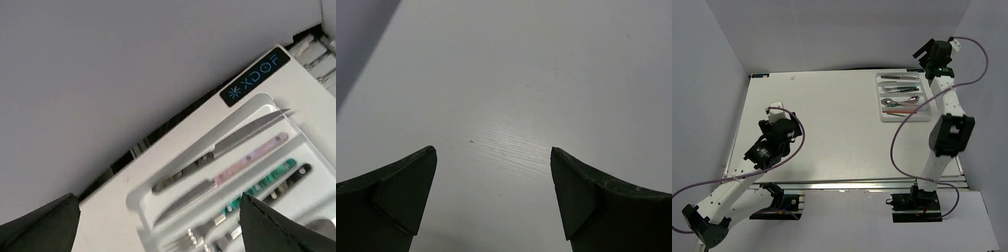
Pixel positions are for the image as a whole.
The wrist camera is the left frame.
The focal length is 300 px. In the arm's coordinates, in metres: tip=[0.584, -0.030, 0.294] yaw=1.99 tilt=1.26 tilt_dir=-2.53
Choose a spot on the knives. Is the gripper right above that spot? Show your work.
Knives: at (232, 145)
Where the gripper would land: (280, 240)
Error right in the image ≈ -0.051 m
Error up in the image ≈ 0.134 m
Image right, in the arm's axes = (cos(yaw), sin(yaw)) = (cos(1.99), sin(1.99)) = (-0.407, 0.913)
Image up, in the arm's axes = (-sin(yaw), cos(yaw)) = (-0.913, -0.407)
Move = error right * image right + error up * image up = -0.051 * (-0.407, 0.913) + 0.134 * (-0.913, -0.407) = (-0.102, -0.101) m
New position = tip + move = (0.584, -0.030) + (-0.102, -0.101) = (0.482, -0.131) m
Distance to move = sqrt((-0.102)^2 + (-0.101)^2) = 0.144 m
Lined up (within 0.02 m)? 0.144 >= 0.02, so no
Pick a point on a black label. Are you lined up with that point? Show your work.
Black label: at (257, 76)
Where the gripper would land: (280, 240)
Error right in the image ≈ -0.006 m
Error up in the image ≈ 0.235 m
Image right, in the arm's axes = (cos(yaw), sin(yaw)) = (cos(1.99), sin(1.99)) = (-0.407, 0.913)
Image up, in the arm's axes = (-sin(yaw), cos(yaw)) = (-0.913, -0.407)
Move = error right * image right + error up * image up = -0.006 * (-0.407, 0.913) + 0.235 * (-0.913, -0.407) = (-0.212, -0.101) m
New position = tip + move = (0.584, -0.030) + (-0.212, -0.101) = (0.372, -0.131) m
Distance to move = sqrt((-0.212)^2 + (-0.101)^2) = 0.235 m
Lined up (within 0.02 m)? 0.235 >= 0.02, so no
